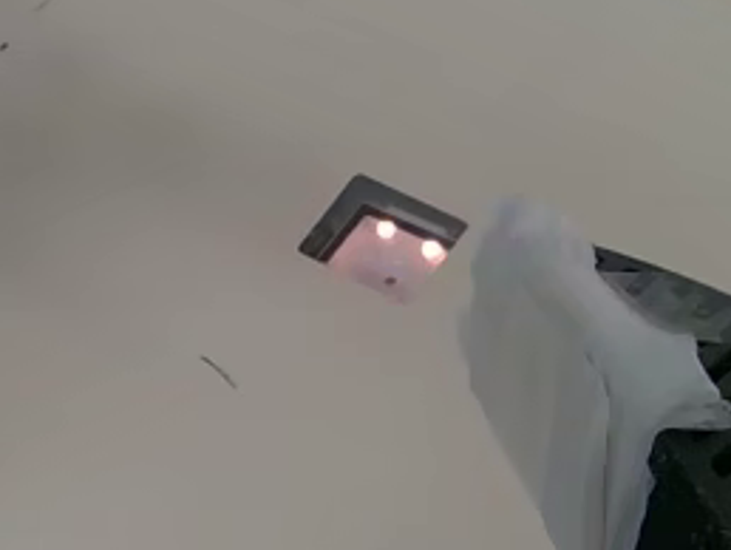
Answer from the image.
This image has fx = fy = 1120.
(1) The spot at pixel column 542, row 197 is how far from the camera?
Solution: 52.9 cm
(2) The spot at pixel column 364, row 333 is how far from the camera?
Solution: 50.2 cm
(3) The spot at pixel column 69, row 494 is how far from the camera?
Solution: 47.4 cm
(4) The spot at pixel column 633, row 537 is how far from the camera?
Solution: 9.2 cm
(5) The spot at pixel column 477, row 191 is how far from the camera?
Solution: 53.4 cm
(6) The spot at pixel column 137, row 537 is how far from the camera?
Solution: 46.2 cm
